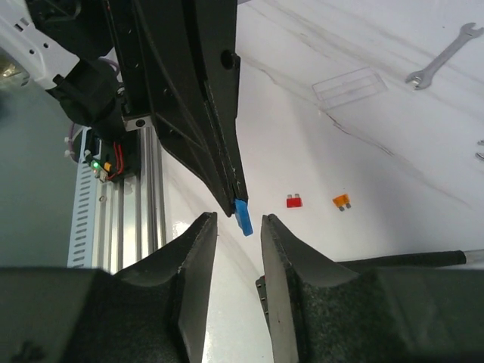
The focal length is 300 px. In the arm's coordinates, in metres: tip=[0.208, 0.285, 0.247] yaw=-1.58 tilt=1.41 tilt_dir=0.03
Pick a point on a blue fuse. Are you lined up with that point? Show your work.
Blue fuse: at (243, 215)
Where the gripper would land if it went straight down: (236, 225)
Gap right in the image ≈ 0.004 m
Gap up in the image ≈ 0.005 m
Image right, in the arm's axes = (cos(yaw), sin(yaw)) = (cos(-1.58), sin(-1.58)) = (-0.009, -1.000)
Image up, in the arm's axes = (-sin(yaw), cos(yaw)) = (1.000, -0.009)
Move = gap right · image right + gap up · image up = 0.004 · (-0.009, -1.000) + 0.005 · (1.000, -0.009) = (0.005, -0.004) m
Goal = tip + move = (0.208, 0.285) + (0.005, -0.004) = (0.213, 0.281) m
Distance to move = √(0.005² + (-0.004)²) = 0.006 m
Lined up (within 0.02 m)? 0.006 < 0.02, so yes
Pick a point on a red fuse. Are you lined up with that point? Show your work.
Red fuse: at (293, 202)
Where the gripper would land if it went straight down: (236, 225)
Gap right in the image ≈ 0.025 m
Gap up in the image ≈ 0.117 m
Image right, in the arm's axes = (cos(yaw), sin(yaw)) = (cos(-1.58), sin(-1.58)) = (-0.009, -1.000)
Image up, in the arm's axes = (-sin(yaw), cos(yaw)) = (1.000, -0.009)
Move = gap right · image right + gap up · image up = 0.025 · (-0.009, -1.000) + 0.117 · (1.000, -0.009) = (0.117, -0.026) m
Goal = tip + move = (0.208, 0.285) + (0.117, -0.026) = (0.325, 0.259) m
Distance to move = √(0.117² + (-0.026)²) = 0.120 m
Lined up (within 0.02 m)? 0.120 ≥ 0.02, so no
